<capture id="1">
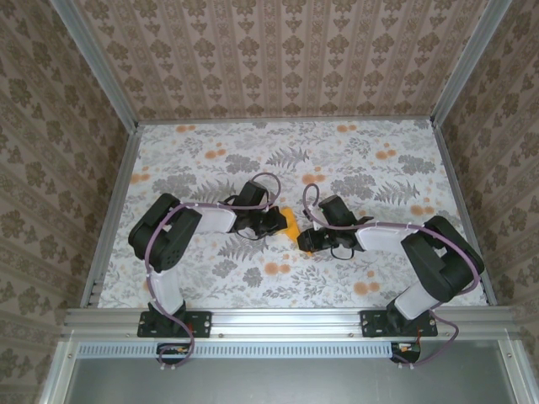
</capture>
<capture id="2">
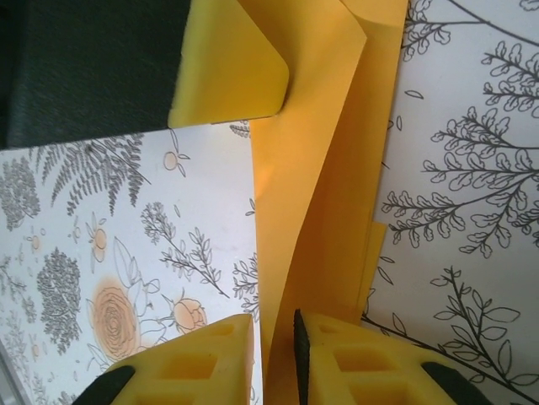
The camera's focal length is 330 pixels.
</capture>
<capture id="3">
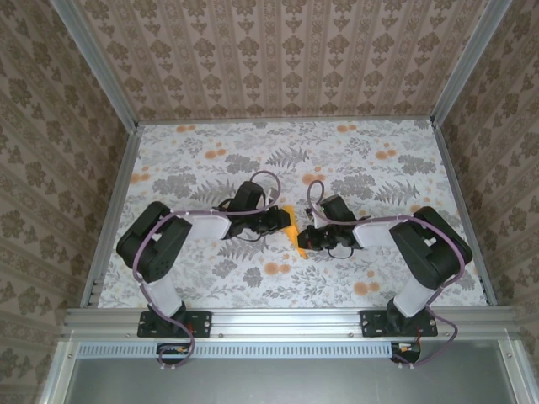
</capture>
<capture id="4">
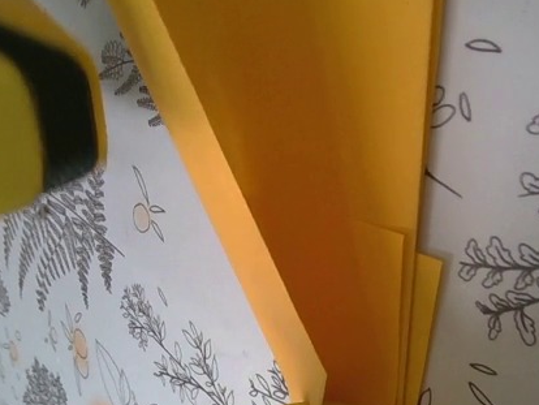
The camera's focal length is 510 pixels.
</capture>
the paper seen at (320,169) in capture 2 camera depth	9.3 centimeters
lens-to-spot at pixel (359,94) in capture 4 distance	8.0 centimeters
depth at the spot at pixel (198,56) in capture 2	6.9 centimeters
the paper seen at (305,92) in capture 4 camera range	8.7 centimeters
